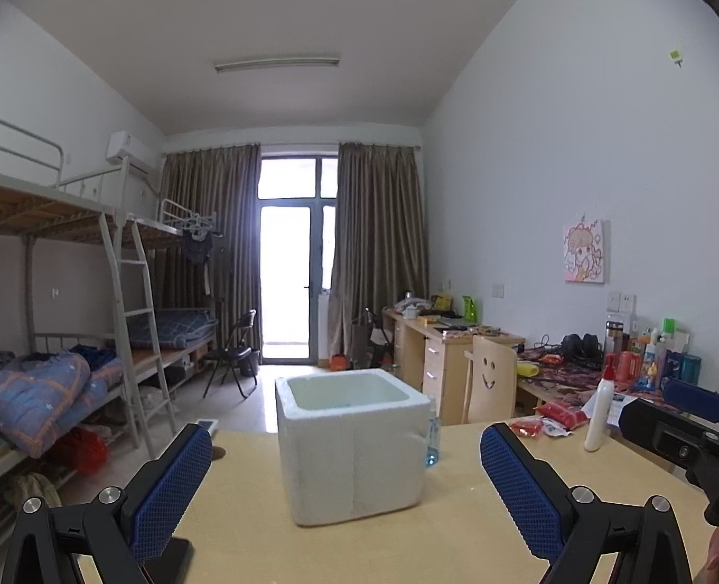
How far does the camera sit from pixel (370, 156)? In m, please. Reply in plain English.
Relative to the camera, pixel (370, 156) sits at a depth of 3.77 meters.
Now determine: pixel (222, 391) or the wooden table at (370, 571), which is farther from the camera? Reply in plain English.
Comparing how far pixel (222, 391) and the wooden table at (370, 571) are from the camera, the farther is pixel (222, 391).
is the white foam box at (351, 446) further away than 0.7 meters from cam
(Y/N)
N
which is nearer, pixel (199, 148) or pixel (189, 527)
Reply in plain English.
For pixel (199, 148) versus pixel (189, 527), closer to the camera is pixel (189, 527).
